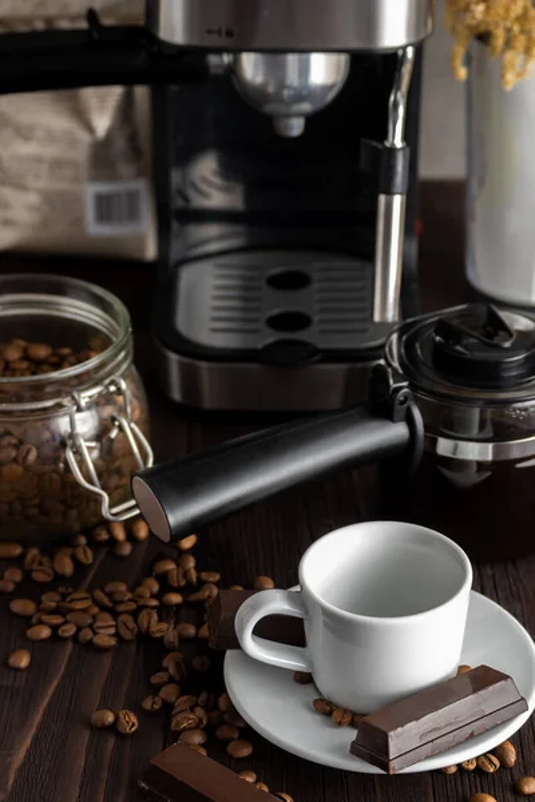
depth from camera for the black espresso machine body
4.1 ft

Give me the width of the black espresso machine body, please.
0.6 ft

How far does the camera sit from the stainless steel drip tray?
3.9 ft

